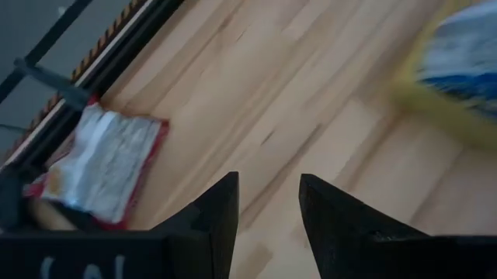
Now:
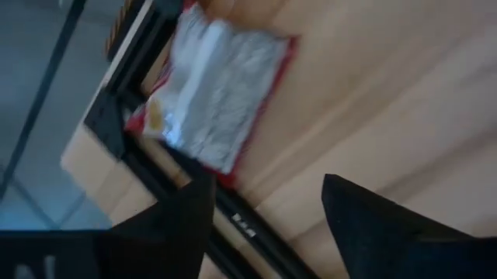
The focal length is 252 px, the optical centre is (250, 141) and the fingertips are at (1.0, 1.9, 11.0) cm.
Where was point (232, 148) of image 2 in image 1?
[122, 198]
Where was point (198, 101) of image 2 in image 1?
[92, 163]
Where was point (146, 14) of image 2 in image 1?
[58, 109]
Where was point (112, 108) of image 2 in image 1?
[12, 182]
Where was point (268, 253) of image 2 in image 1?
out of view
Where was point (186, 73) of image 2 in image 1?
[84, 144]
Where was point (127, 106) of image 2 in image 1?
[27, 180]
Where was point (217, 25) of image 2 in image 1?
[110, 113]
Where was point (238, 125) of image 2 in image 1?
[126, 179]
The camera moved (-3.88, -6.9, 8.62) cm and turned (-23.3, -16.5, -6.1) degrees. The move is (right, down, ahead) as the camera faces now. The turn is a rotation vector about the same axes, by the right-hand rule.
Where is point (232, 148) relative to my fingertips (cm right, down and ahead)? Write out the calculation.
Match in image 1: (122, 198)
Lens distortion: small
Without the rotation = (122, 198) rotated by (23.3, 16.5, 6.1) degrees = (205, 84)
Parallax in y = 84 − 148 = -64 px
Pixels from centre = 84 − 141 = -57 px
Depth = (focal length × move down − pixels from centre × move ahead) / parallax = (252 × (-6.9) − (-57) × 8.62) / (-64) = (-1738.8 − (-491.34)) / (-64) = -1247.46 / (-64) = 19.5 cm
Right of the camera = (x − centre x) × depth / focal length = (232 − 250) × 19.5 / 252 = -1.4 cm
Down from the camera = (y − centre y) × depth / focal length = (148 − 141) × 19.5 / 252 = 0.5 cm
Offset = (right, down, depth) − fingertips = (-1.4, 0.5, 19.5) − (1.0, 1.9, 11.0) = (-2.4, -1.4, 8.5) cm
Between the fingers? no
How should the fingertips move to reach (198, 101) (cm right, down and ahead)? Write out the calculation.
Match in image 1: (92, 163)
Lens distortion: small
Without the rotation = (92, 163) rotated by (23.3, 16.5, 6.1) degrees = (178, 48)
Parallax in y = 48 − 101 = -53 px
Pixels from centre = 48 − 141 = -93 px
Depth = (focal length × move down − pixels from centre × move ahead) / parallax = (252 × (-6.9) − (-93) × 8.62) / (-53) = (-1738.8 − (-801.66)) / (-53) = -937.14 / (-53) = 17.7 cm
Right of the camera = (x − centre x) × depth / focal length = (198 − 250) × 17.7 / 252 = -3.7 cm
Down from the camera = (y − centre y) × depth / focal length = (101 − 141) × 17.7 / 252 = -2.8 cm
Offset = (right, down, depth) − fingertips = (-3.7, -2.8, 17.7) − (1.0, 1.9, 11.0) = (-4.7, -4.7, 6.7) cm
Between the fingers? no
